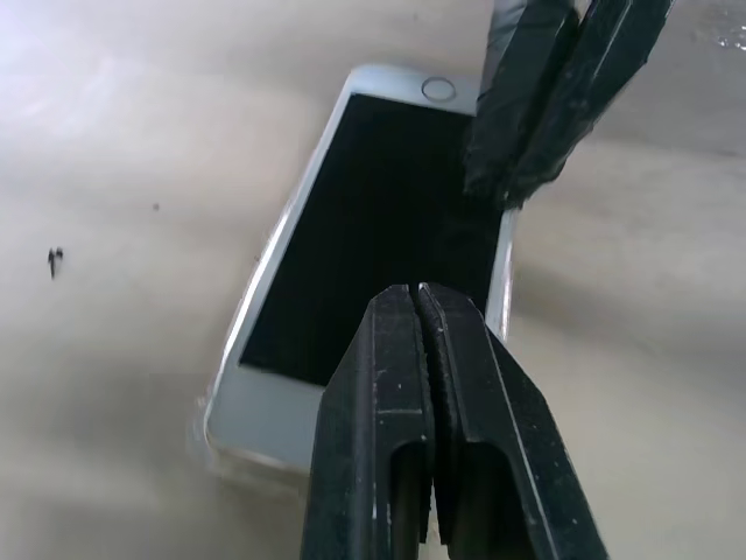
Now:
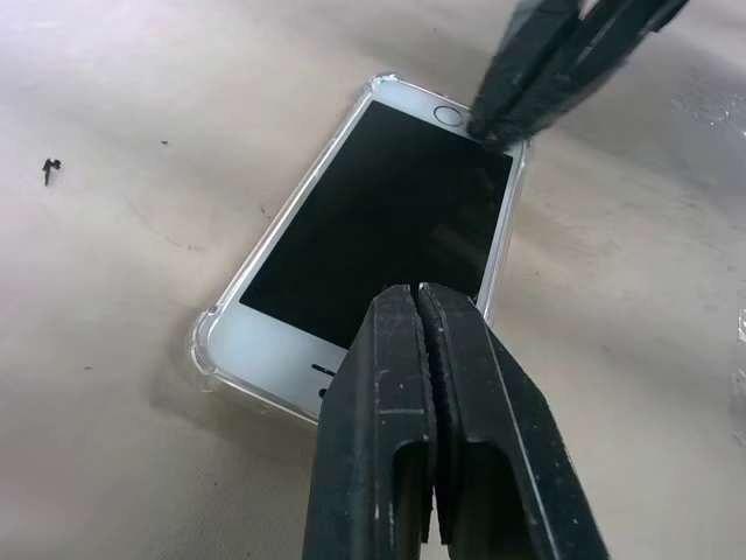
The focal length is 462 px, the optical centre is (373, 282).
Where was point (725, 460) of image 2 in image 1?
out of view
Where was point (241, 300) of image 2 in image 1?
[241, 362]
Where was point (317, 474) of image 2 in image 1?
on the gripper
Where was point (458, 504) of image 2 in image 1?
on the gripper
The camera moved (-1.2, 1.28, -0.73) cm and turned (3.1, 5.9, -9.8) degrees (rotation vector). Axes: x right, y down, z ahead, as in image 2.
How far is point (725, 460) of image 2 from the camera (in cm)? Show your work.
In image 1: out of view, so can't triangulate
Depth by eye ≈ 10.9 cm
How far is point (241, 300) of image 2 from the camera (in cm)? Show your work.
In image 1: (241, 362)
Lens distortion: small
Without the rotation = (241, 362) rotated by (-3.1, -5.9, 9.8) degrees = (172, 362)
Disparity in x = 172 - 241 = -69 px
Pixels from centre = 172 - 373 = -201 px
Depth = (focal length × move right - pixels from centre × move ahead) / disparity = (462 × (-1.2) - (-201) × (-0.73)) / (-69) = (-554.4 - 146.73) / (-69) = -701.13 / (-69) = 10.2 cm
